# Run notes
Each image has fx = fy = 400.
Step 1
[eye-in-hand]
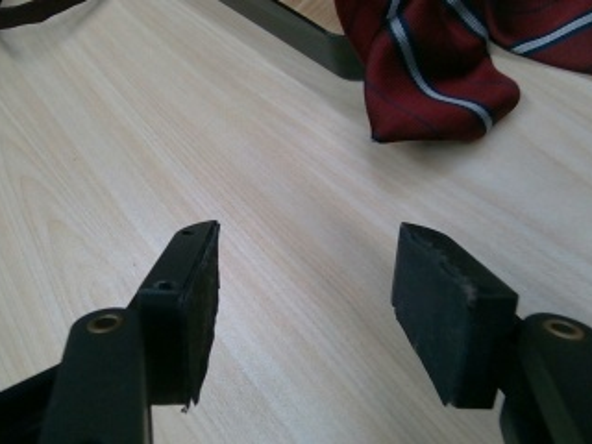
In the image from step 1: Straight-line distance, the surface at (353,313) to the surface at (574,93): 12 cm.
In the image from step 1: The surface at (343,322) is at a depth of 16 cm.
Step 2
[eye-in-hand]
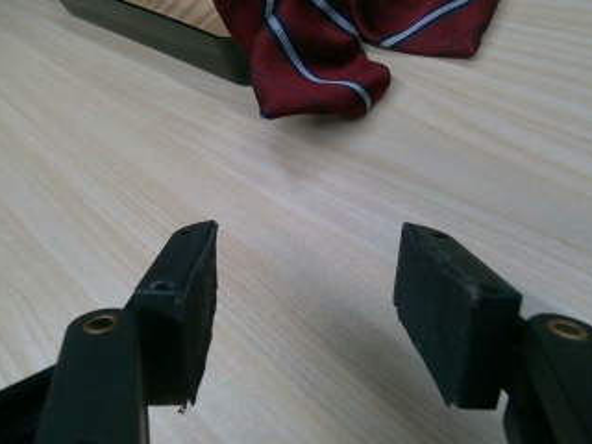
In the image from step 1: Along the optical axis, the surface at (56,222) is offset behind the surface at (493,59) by 3 cm.
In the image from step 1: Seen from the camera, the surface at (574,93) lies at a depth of 17 cm.
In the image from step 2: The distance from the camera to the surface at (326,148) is 18 cm.
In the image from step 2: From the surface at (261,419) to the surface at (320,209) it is 8 cm.
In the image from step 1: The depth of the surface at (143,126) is 22 cm.
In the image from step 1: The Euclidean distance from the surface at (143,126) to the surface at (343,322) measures 15 cm.
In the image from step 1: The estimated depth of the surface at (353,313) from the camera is 16 cm.
